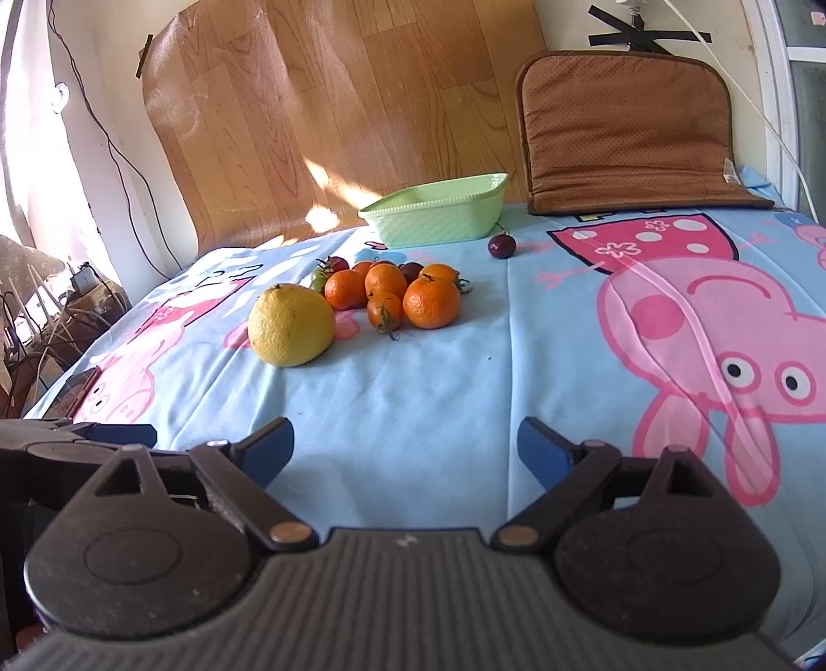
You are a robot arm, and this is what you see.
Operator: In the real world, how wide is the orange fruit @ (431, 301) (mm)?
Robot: Roughly 40 mm.
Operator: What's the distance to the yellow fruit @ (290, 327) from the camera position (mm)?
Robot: Roughly 256 mm.
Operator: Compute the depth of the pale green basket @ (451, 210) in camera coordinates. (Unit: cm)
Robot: Roughly 39.5 cm.
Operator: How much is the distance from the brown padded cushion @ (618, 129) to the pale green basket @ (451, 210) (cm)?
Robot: Roughly 32.5 cm.
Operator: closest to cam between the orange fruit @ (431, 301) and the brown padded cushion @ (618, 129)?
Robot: The orange fruit.
